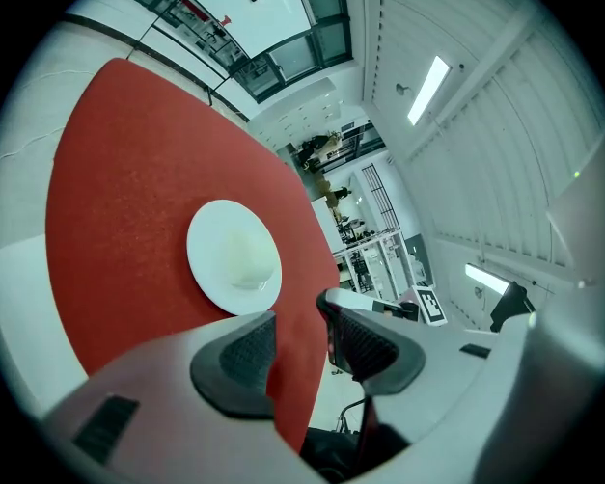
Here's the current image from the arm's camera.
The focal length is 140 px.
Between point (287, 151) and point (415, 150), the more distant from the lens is point (287, 151).
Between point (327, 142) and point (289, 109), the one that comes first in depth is point (289, 109).
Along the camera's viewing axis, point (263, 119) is 214 cm out.
